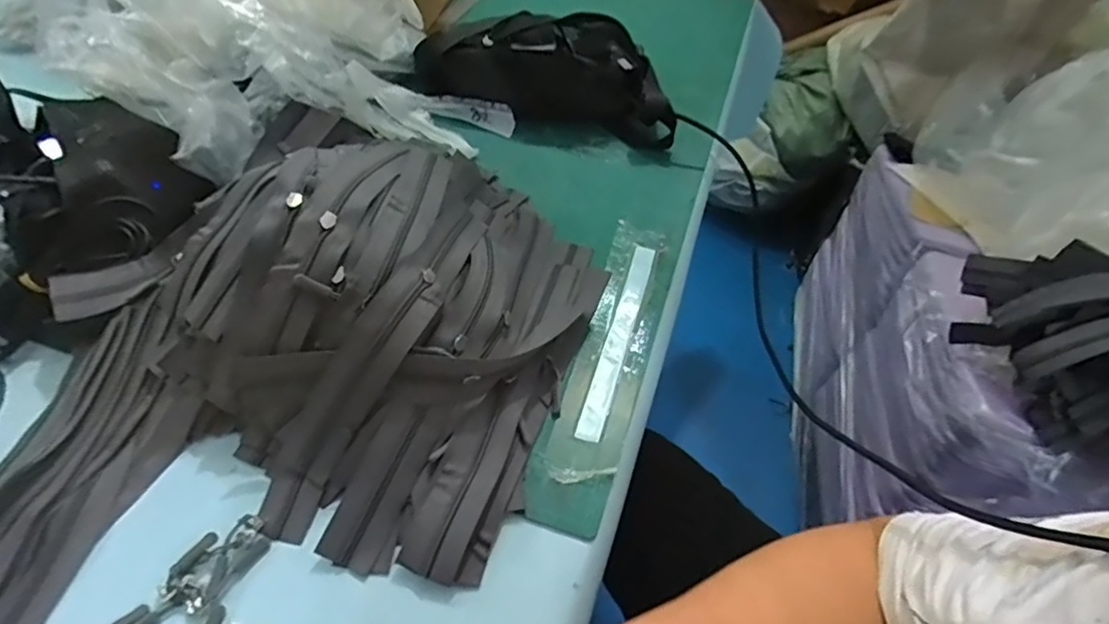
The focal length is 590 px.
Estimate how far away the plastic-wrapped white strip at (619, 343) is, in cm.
50.9
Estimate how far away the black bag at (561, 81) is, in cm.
70.0
